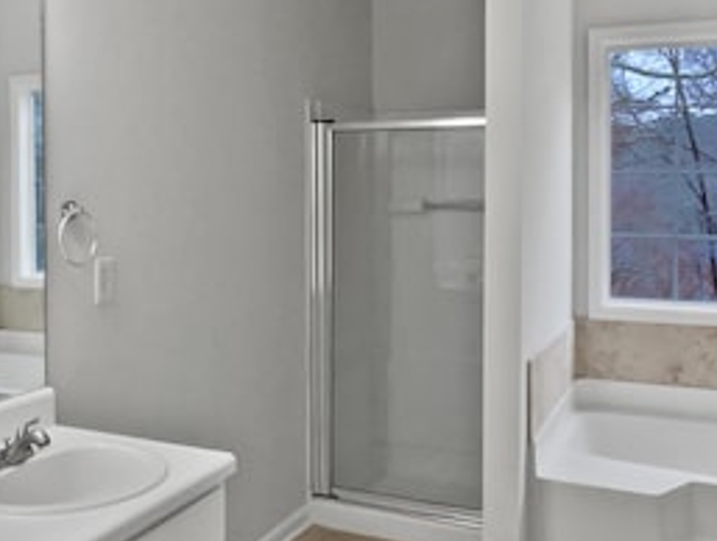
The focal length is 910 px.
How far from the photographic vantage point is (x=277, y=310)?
3.55m

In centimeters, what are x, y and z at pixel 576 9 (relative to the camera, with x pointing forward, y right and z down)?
(410, 92, -112)

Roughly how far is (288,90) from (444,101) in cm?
98

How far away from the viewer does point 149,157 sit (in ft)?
8.89

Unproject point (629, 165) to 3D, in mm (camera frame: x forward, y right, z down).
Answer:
(4129, 1163, -447)

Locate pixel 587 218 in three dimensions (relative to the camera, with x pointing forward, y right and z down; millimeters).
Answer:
(4083, 978, -215)

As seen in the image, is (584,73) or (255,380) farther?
(584,73)

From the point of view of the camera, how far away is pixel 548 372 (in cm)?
342

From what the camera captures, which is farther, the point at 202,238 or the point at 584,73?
the point at 584,73

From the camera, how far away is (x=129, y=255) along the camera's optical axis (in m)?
2.62

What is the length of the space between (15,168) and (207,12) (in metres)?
1.08

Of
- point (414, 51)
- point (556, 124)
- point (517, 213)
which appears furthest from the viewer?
point (414, 51)

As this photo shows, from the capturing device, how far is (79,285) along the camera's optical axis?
7.96ft

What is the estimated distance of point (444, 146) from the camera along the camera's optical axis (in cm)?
384

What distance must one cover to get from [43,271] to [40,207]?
165mm

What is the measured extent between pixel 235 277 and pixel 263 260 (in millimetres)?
235

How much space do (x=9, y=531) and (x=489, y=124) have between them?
6.58 ft

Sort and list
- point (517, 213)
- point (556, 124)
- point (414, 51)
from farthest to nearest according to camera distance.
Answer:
1. point (414, 51)
2. point (556, 124)
3. point (517, 213)

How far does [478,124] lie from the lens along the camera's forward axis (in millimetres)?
3637

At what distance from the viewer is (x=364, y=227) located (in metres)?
3.92

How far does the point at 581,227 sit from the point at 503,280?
124 centimetres

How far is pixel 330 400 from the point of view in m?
3.87

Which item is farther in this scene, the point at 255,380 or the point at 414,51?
the point at 414,51
